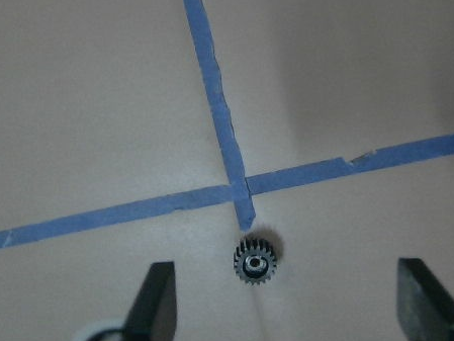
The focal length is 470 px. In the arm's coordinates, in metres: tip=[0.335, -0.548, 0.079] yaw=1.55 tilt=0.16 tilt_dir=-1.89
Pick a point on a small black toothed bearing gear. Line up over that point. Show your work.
Small black toothed bearing gear: pixel (255, 259)
Going straight down, the gripper lands at: (298, 212)
Error right in the picture ≈ -0.021 m
Error up in the picture ≈ -0.024 m
Picture right, in the arm's axes = (cos(yaw), sin(yaw)) = (cos(1.55), sin(1.55)) = (0.021, 1.000)
Picture up, in the arm's axes = (-sin(yaw), cos(yaw)) = (-1.000, 0.021)
Move = error right · picture right + error up · picture up = -0.021 · (0.021, 1.000) + (-0.024) · (-1.000, 0.021) = (0.024, -0.022) m
Goal = tip + move = (0.335, -0.548) + (0.024, -0.022) = (0.359, -0.570) m
Distance to move = √(0.024² + (-0.022)²) = 0.033 m
Lined up before moving (within 0.02 m)? 0.033 ≥ 0.02, so no
